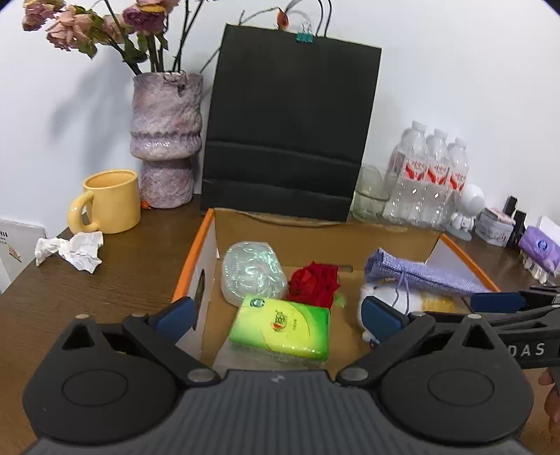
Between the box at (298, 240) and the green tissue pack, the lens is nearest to the green tissue pack.
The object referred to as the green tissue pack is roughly 6.4 cm long.
